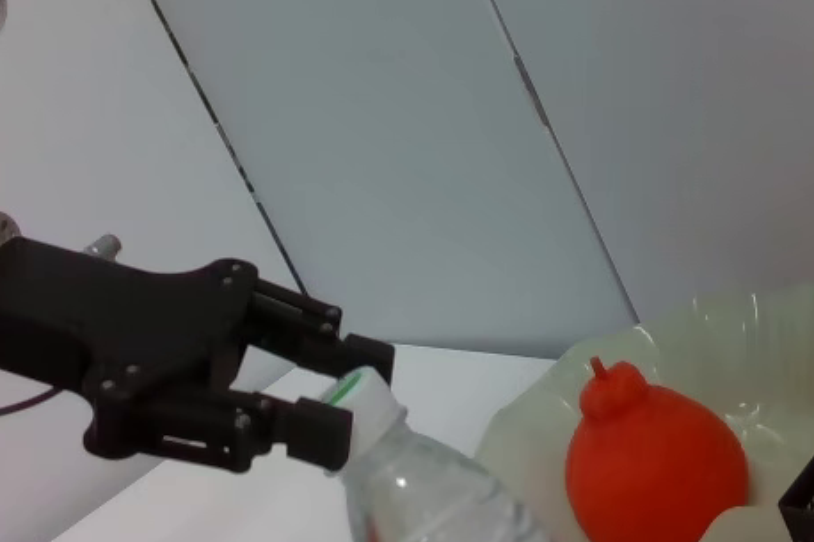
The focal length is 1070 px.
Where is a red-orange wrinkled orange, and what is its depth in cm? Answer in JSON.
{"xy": [656, 464], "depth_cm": 47.6}
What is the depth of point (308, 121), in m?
0.86
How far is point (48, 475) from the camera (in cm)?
86.7
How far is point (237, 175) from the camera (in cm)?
98.5
